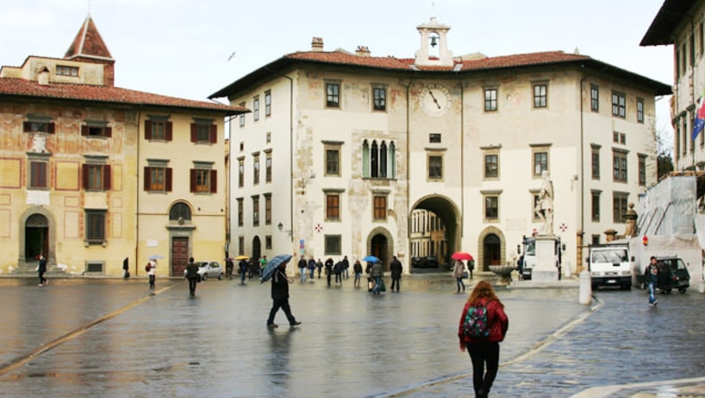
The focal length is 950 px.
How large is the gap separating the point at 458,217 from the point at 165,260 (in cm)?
1946

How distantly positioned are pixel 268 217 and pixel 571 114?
20748 mm

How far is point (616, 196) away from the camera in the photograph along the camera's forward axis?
63172mm

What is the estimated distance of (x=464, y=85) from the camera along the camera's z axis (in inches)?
2491

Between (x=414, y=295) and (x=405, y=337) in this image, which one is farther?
(x=414, y=295)

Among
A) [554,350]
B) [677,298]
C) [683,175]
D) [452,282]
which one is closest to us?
[554,350]

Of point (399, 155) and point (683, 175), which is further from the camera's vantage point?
point (399, 155)

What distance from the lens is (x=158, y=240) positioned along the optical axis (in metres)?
54.8

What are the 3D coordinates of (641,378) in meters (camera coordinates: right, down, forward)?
(3.58, 2.22, 11.72)

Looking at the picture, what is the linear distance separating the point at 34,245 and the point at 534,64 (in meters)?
32.1

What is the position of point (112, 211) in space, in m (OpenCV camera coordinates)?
(-13.56, 0.73, 53.82)

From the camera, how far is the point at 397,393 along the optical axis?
1071cm

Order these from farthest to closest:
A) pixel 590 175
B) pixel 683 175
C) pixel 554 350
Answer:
pixel 590 175 → pixel 683 175 → pixel 554 350

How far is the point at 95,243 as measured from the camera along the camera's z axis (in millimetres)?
53077

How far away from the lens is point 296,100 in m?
59.6

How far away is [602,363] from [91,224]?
44.0m

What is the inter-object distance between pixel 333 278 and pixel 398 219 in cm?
710

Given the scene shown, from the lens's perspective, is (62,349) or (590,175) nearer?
(62,349)

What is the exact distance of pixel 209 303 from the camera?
2937cm

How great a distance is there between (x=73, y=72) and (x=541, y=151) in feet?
97.3

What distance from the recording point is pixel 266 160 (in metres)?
63.5

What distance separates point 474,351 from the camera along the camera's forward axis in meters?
9.73

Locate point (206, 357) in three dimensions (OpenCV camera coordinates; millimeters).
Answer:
(-2208, 2397, 14376)
